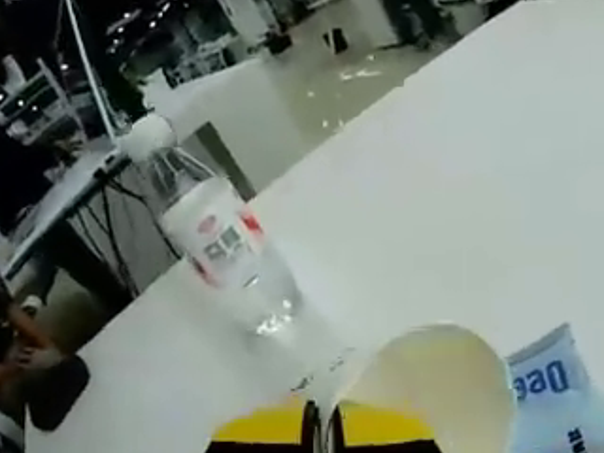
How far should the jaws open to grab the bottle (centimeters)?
5.1
